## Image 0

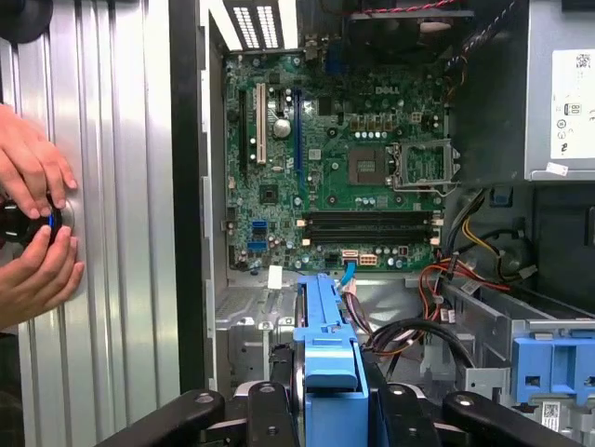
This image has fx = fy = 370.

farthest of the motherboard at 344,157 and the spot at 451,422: motherboard at 344,157
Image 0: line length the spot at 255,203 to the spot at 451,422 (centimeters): 34.0
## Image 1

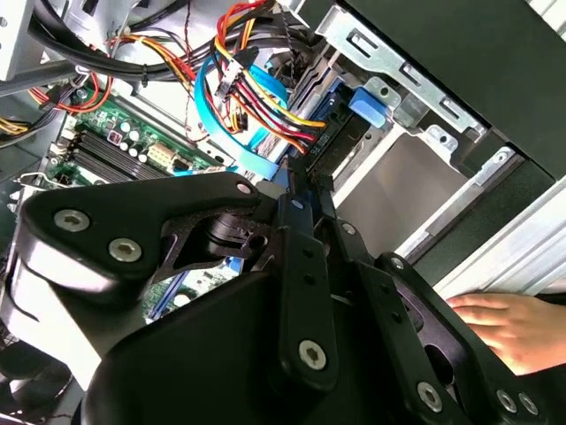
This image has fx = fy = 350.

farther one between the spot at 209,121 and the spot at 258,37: spot at 258,37
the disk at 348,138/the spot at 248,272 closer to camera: spot at 248,272
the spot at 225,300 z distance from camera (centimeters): 7.7
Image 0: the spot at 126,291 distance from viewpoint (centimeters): 45.1
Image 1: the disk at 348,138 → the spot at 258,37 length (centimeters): 10.4
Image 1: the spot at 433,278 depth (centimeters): 17.6
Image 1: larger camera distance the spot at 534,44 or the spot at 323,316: spot at 534,44
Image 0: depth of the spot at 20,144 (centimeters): 38.8
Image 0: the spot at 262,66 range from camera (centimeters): 41.0
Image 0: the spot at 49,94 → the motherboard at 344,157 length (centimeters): 36.0
